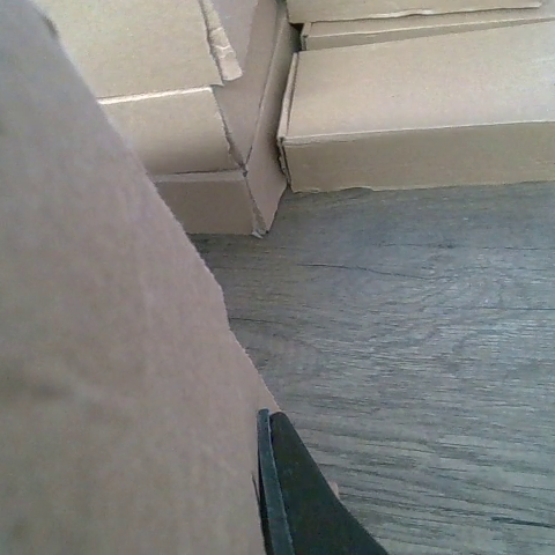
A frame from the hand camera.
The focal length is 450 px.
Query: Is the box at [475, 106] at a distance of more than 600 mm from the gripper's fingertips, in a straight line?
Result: nope
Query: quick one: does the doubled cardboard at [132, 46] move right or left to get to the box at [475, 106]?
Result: right
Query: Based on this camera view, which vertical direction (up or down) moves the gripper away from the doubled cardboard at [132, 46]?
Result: down
